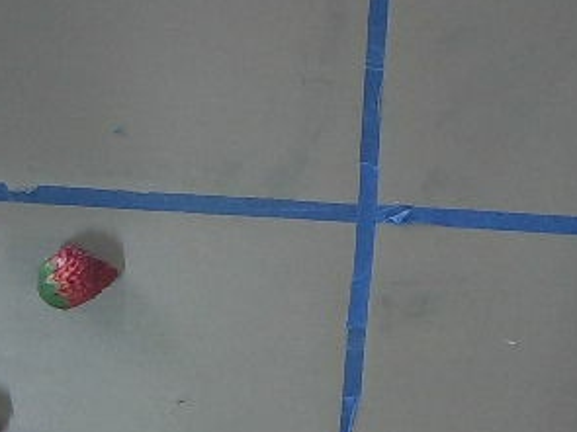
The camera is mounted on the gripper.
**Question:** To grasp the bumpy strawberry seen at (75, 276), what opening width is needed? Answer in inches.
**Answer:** 1.3 inches

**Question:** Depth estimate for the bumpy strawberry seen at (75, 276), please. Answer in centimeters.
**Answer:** 45.5 centimeters

